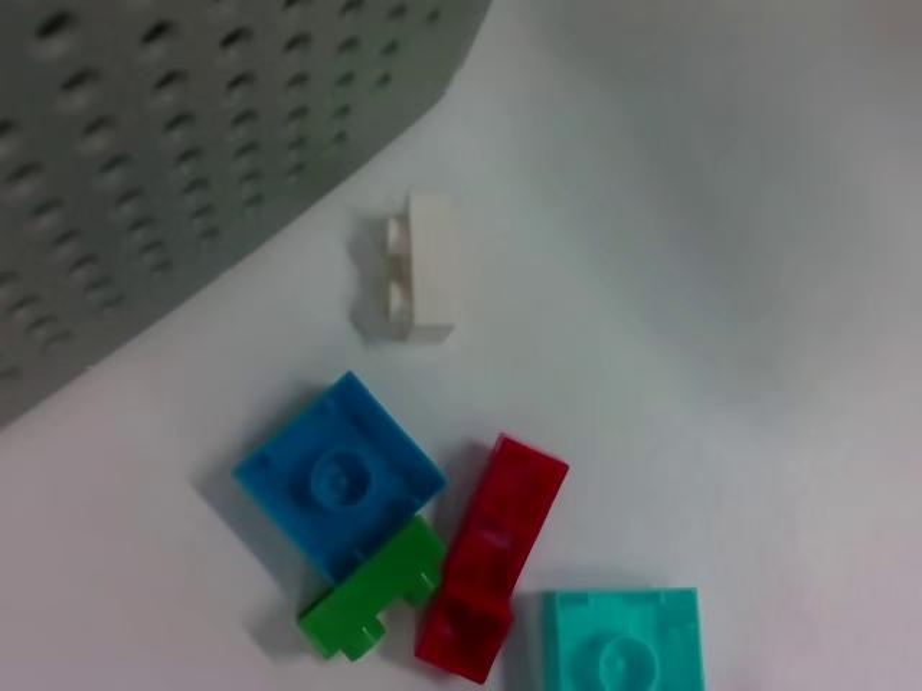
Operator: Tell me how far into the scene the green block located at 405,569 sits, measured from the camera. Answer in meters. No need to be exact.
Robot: 0.18
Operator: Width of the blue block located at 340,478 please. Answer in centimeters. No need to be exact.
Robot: 3
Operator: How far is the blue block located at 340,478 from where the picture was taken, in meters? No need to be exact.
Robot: 0.18
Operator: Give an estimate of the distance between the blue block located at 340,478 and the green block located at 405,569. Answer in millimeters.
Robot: 23
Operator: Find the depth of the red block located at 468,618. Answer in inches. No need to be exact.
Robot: 7
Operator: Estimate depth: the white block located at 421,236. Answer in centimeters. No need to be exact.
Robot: 19
